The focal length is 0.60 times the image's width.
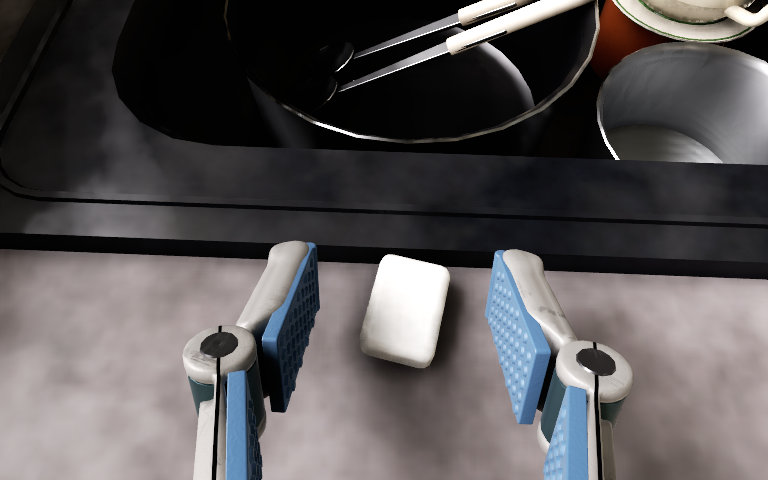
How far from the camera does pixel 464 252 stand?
0.177 meters

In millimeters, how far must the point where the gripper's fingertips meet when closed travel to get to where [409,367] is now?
41

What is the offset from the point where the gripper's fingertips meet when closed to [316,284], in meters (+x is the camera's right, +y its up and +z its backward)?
(-0.027, 0.004, -0.009)

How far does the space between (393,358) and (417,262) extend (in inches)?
1.36

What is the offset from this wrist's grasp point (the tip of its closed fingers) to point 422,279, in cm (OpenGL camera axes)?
(0.8, 0.4, -2.9)

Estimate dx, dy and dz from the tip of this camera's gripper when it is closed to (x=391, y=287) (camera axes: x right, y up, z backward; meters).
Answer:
(-0.003, 0.002, -0.027)

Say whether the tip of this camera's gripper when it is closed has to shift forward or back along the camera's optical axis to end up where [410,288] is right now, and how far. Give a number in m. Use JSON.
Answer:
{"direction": "forward", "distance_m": 0.027}

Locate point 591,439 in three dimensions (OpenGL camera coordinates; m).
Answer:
(0.036, -0.035, -0.082)

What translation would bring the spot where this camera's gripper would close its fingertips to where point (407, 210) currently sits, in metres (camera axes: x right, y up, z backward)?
(0.004, 0.030, -0.047)

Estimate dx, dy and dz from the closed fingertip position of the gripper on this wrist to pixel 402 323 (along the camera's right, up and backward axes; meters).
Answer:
(0.001, -0.010, -0.021)

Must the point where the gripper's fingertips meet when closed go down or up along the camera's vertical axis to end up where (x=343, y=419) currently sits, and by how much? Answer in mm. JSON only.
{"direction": "down", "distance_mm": 43}

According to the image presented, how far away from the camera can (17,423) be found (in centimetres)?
15.7

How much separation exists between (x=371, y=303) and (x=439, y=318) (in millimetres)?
24

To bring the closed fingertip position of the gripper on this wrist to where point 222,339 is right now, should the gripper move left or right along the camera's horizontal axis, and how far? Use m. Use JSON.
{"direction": "left", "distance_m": 0.040}

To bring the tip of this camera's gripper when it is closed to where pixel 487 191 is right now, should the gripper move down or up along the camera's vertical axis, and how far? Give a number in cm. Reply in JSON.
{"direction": "up", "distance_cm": 3.8}

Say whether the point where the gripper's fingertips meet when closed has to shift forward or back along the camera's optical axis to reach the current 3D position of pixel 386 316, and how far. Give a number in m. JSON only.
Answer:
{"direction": "forward", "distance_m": 0.023}

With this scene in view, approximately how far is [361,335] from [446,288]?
0.112ft

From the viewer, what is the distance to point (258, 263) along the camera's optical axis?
18.4 cm

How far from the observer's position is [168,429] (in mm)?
157

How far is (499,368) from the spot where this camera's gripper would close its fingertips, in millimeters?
54
